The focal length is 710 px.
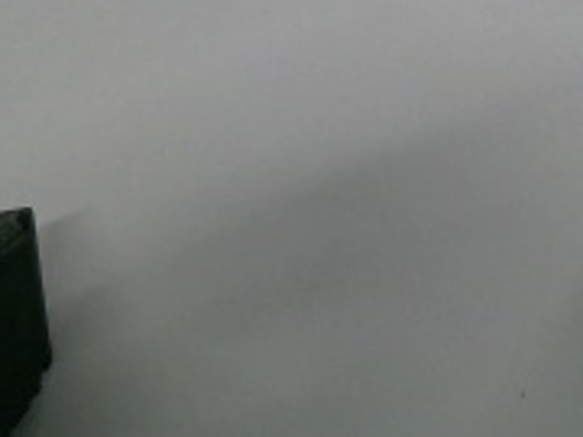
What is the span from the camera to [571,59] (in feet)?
0.411

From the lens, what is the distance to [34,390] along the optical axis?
100 mm

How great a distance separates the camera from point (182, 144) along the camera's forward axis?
12.2 cm

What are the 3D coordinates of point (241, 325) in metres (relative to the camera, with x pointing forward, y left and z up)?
(0.108, 0.008, -0.016)

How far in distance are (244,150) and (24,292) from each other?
0.047m

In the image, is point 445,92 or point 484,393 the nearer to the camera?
point 484,393

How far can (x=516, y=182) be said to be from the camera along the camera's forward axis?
11.6cm

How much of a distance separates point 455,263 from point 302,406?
32mm

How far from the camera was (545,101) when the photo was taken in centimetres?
12.2

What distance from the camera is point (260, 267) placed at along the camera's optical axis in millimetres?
112

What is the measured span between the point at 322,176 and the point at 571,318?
0.045m

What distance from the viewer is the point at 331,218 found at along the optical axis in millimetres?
115

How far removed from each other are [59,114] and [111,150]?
1.3 centimetres

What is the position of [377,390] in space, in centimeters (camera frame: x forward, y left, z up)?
(10.3, -1.3, -2.5)

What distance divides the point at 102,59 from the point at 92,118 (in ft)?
0.042

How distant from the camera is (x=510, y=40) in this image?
0.128 meters

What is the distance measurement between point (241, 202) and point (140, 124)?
0.079 ft

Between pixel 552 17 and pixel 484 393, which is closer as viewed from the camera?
pixel 484 393

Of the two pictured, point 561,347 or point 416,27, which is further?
point 416,27

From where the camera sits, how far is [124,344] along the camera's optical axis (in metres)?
0.108

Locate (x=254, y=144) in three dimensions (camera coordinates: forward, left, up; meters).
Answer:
(0.121, 0.006, 0.013)
